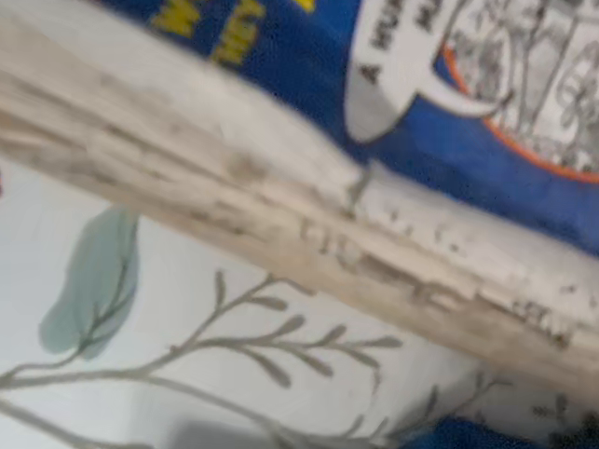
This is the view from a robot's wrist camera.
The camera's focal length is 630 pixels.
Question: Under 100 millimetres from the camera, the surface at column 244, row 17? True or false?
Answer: True.

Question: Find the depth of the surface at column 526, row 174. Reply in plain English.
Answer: The depth is 71 millimetres.

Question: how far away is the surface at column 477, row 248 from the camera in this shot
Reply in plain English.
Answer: Maybe 67 millimetres.

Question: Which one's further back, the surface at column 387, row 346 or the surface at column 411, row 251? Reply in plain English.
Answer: The surface at column 387, row 346, it's more distant.

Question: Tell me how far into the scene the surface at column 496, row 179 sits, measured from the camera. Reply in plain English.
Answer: Looks like 72 millimetres.

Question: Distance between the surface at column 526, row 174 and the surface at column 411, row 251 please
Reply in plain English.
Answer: The distance is about 16 millimetres.

